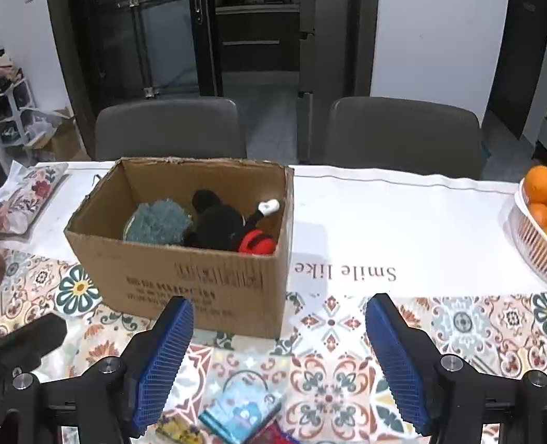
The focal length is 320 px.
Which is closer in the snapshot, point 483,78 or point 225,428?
point 225,428

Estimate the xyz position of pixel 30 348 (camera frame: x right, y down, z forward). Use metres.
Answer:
(-0.100, 0.053, 0.097)

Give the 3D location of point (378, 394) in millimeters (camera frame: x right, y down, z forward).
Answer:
(114, 191, 303)

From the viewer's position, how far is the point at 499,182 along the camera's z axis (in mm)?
568

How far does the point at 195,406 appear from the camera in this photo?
11.87 inches

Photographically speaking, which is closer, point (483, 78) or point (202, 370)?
point (202, 370)

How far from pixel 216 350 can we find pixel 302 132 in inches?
61.90

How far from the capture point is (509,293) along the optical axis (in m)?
0.379

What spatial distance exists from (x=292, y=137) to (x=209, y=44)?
988 mm

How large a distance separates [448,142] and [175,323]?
2.290 ft

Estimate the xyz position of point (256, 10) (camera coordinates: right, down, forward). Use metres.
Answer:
(-0.175, -2.054, 2.630)

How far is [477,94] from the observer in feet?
3.832

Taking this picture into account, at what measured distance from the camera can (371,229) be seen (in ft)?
1.612

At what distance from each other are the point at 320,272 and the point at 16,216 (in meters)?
0.568

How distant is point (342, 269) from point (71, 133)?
173.4 centimetres

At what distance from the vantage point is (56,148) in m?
1.423

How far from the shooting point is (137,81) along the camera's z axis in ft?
4.804

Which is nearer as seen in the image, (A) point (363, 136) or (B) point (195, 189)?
(B) point (195, 189)

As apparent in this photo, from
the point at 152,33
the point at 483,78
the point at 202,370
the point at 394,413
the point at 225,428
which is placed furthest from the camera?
the point at 152,33

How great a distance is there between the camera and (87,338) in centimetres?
35.5

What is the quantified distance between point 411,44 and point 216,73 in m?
0.907

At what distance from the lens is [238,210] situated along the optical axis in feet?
1.345

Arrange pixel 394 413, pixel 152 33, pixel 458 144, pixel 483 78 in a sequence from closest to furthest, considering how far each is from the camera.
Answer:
pixel 394 413
pixel 458 144
pixel 483 78
pixel 152 33
